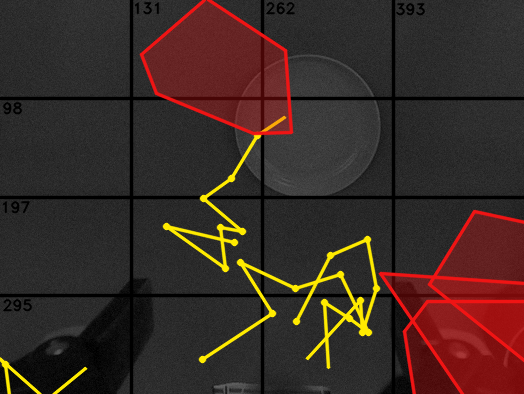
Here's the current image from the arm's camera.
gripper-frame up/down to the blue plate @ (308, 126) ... up by 3.4cm
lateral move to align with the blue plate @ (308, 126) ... right by 2.4cm
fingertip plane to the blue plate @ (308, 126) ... 41.7cm
